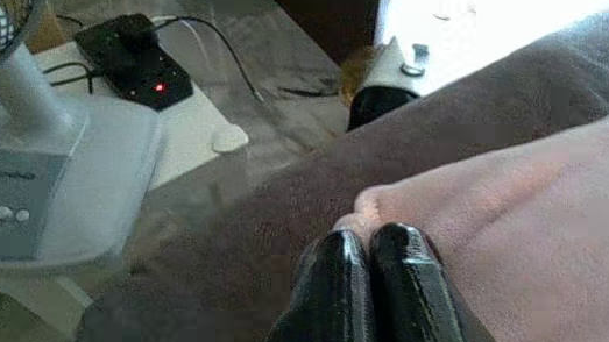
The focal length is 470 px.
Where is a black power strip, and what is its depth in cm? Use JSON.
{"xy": [121, 48], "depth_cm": 68.5}
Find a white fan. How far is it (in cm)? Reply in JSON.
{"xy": [54, 168], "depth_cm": 51.9}
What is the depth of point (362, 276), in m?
0.075
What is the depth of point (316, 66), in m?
1.241
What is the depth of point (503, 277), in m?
0.094
